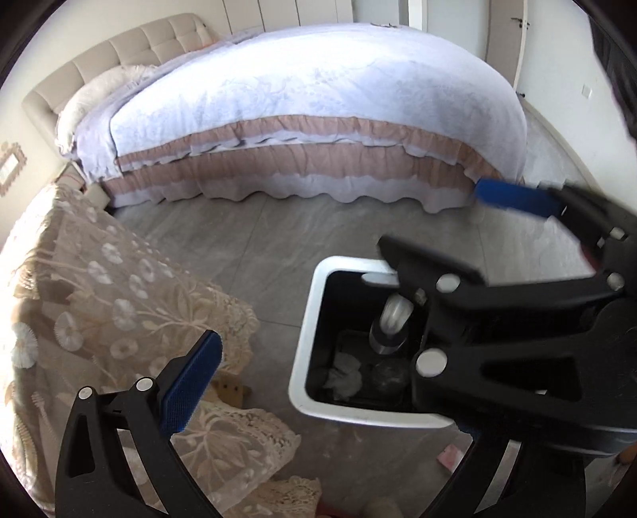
Operator: What is the distance between the bed located at (x=311, y=104) and the bin located at (x=307, y=351), measured point to point? Answer in centimetres.
Robot: 51.2
Operator: What's nearer the camera in this picture, the spot at (x=489, y=250) or the bed located at (x=311, y=104)?
Robot: bed located at (x=311, y=104)
Operator: The bin located at (x=307, y=351) vs the spot at (x=390, y=61), which is nearer the lens?
Robot: bin located at (x=307, y=351)
Operator: Checking: how far is the spot at (x=407, y=283) from my camera right now? Answer in centimetres.
Robot: 8.8
Operator: From the camera, how far is the spot at (x=186, y=293)? Answer in centimetres.
Robot: 23.0
